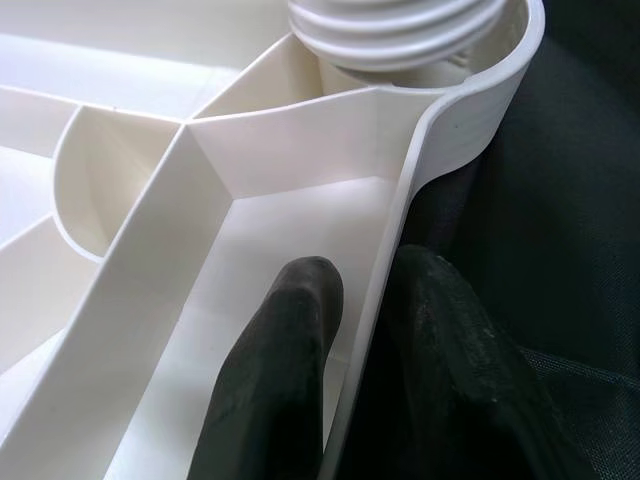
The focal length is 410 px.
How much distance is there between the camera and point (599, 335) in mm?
96

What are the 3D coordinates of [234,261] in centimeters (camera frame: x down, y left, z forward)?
(0.7, 2.9, 13.4)

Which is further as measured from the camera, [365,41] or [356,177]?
[356,177]

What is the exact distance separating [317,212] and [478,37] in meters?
0.069

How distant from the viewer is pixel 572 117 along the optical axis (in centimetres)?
12.6

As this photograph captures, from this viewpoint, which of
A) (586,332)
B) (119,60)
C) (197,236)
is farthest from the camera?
(119,60)

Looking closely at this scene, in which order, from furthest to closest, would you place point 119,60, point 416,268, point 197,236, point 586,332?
1. point 119,60
2. point 197,236
3. point 586,332
4. point 416,268

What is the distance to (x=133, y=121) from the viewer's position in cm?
12.8

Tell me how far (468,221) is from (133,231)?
9.2cm

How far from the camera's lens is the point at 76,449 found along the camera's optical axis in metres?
0.100

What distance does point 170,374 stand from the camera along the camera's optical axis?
0.122 meters

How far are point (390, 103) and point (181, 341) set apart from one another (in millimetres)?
92

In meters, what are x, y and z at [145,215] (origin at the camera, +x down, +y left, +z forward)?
(-0.006, 0.048, 0.110)

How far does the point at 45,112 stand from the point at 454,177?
5.61 inches

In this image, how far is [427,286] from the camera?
72 mm

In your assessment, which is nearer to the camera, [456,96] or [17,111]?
[456,96]

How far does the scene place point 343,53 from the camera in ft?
0.281

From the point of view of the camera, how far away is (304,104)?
0.341ft

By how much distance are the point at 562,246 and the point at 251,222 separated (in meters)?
0.094

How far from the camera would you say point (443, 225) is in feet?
0.384

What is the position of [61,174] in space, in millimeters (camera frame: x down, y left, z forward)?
(-19, 78, 120)

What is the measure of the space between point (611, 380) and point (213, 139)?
0.119 metres
